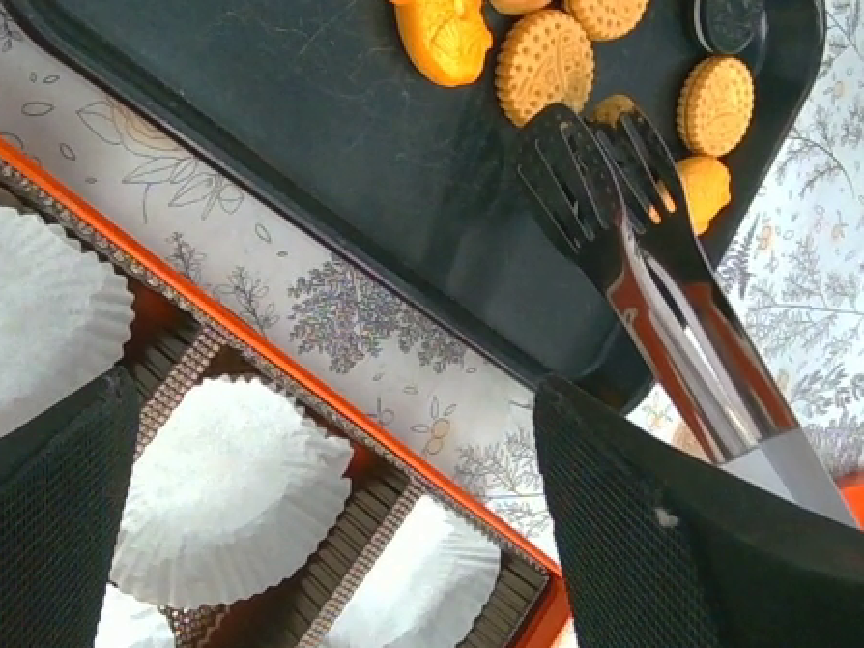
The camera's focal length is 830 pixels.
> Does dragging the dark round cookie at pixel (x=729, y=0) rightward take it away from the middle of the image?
yes
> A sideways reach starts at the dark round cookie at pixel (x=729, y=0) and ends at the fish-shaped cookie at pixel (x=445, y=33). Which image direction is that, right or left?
left
